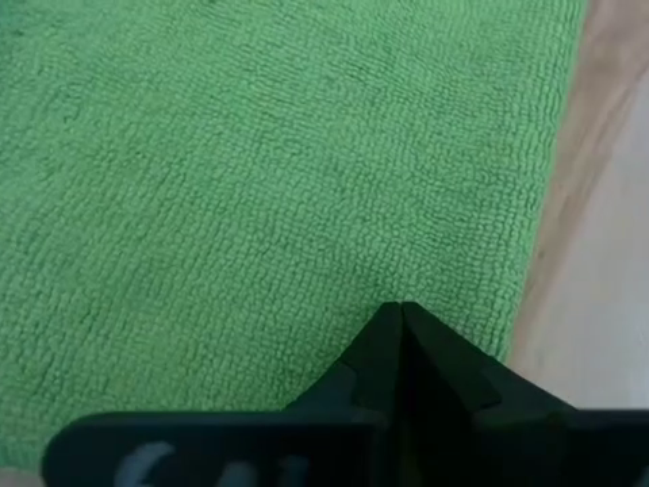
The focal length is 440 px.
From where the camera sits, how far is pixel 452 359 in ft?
0.239

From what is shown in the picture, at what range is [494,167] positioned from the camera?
104 mm

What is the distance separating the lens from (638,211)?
103 millimetres

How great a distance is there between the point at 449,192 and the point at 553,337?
0.136ft

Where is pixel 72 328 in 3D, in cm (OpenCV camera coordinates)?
(-5.3, 1.8, 9.6)

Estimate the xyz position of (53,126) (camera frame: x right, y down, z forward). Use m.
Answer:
(-0.063, -0.027, 0.106)

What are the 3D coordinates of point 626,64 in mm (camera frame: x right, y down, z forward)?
(80, -47, 110)

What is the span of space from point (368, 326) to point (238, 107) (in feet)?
0.201

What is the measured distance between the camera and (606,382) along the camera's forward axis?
9.6 centimetres

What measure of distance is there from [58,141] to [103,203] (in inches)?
0.73

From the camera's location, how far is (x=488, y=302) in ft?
0.319

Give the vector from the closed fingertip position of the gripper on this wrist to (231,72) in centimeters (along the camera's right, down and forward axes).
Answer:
(-4.1, -6.2, 0.2)

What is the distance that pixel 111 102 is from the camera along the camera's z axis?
0.353ft

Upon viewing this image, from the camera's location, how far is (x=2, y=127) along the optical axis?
104 mm

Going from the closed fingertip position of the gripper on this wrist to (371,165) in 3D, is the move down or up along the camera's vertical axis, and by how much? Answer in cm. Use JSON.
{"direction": "up", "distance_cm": 3.9}

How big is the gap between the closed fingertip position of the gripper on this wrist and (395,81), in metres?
0.062

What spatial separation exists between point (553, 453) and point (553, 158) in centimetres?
8.6

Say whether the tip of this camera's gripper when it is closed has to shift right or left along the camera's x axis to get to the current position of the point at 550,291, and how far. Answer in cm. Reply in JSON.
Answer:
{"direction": "right", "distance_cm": 3.5}

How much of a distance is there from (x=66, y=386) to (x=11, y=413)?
10 millimetres

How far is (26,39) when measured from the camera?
109 millimetres

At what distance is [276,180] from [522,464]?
8.0 centimetres

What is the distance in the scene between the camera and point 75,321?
0.096 metres
